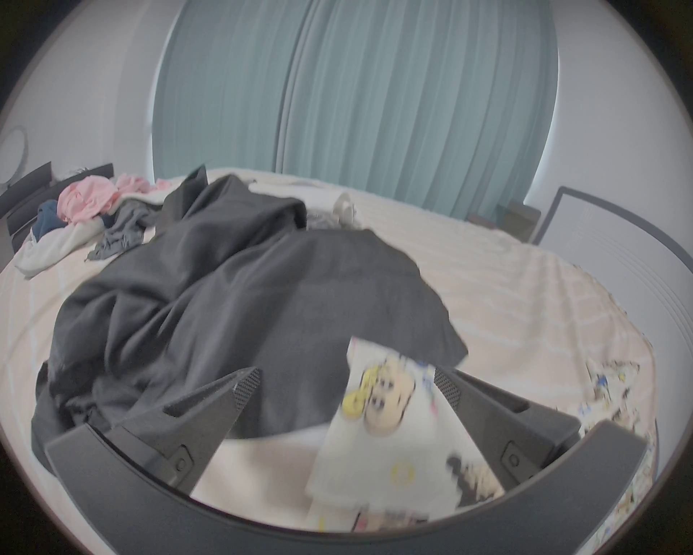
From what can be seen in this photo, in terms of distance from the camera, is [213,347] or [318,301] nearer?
[213,347]

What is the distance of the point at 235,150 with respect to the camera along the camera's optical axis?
3.546 feet

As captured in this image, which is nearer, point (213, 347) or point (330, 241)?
point (213, 347)

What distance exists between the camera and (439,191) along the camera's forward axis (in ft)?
3.528

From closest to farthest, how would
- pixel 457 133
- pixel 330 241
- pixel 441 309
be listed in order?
pixel 330 241 < pixel 441 309 < pixel 457 133

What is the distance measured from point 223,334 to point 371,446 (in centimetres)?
9.6

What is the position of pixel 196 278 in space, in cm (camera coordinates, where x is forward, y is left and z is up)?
(9.1, 8.7, -0.1)

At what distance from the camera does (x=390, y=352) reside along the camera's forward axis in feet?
0.395

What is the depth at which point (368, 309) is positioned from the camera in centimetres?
14.0

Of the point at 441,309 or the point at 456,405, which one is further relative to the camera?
the point at 441,309

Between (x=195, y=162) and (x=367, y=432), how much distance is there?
6.316ft

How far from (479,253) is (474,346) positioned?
0.410 metres

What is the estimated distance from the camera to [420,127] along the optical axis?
875mm

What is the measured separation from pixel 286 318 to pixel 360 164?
1.204 m

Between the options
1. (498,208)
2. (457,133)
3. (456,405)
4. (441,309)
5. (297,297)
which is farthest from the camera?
(498,208)

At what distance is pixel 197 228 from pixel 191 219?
0.018 metres

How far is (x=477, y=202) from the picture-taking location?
43.76 inches

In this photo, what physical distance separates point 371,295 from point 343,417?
91 millimetres

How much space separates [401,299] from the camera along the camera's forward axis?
0.531ft

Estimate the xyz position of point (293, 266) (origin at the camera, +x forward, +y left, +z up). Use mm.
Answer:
(124, 35, 8)

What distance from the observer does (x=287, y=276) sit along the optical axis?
0.393ft

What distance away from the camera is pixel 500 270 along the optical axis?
1.283 feet

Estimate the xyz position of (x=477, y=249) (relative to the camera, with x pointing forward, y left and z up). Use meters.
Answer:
(0.493, -0.399, 0.084)
